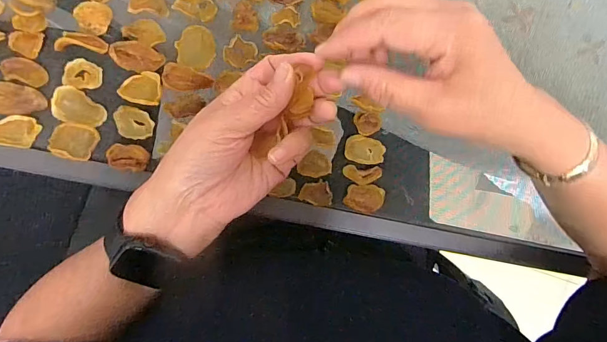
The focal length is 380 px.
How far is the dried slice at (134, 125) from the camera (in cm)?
30.0
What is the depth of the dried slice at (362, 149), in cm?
33.0
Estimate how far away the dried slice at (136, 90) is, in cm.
30.0
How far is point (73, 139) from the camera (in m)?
0.288
